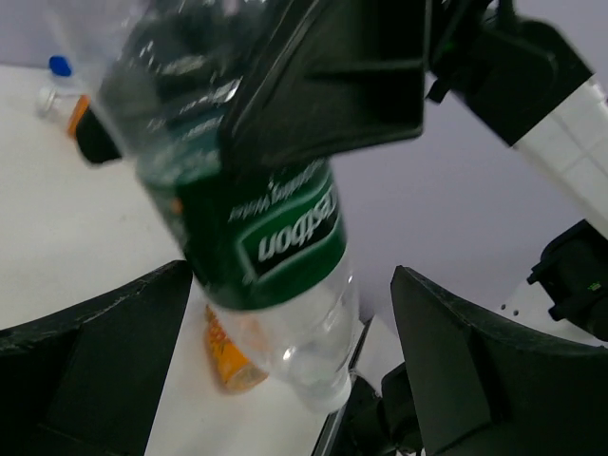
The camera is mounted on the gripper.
Measured from the camera, the bottle at column 276, row 237 is 11.5 centimeters away.
The range from the camera to the spot at column 166, row 110 is 10.1 centimeters.
Relative to the camera, the spot at column 554, row 301 sits at a depth of 36.1 centimeters.
The nearer to the camera, of the spot at column 447, row 435 and the spot at column 371, row 29, is the spot at column 447, row 435.
The spot at column 274, row 263 has a depth from the camera of 12.0 centimeters.
Given the spot at column 386, row 435 and the spot at column 536, row 211, the farther one from the lens is the spot at column 536, row 211.
From the spot at column 166, row 110 to the bottle at column 276, row 237 it is 4.7 centimeters.
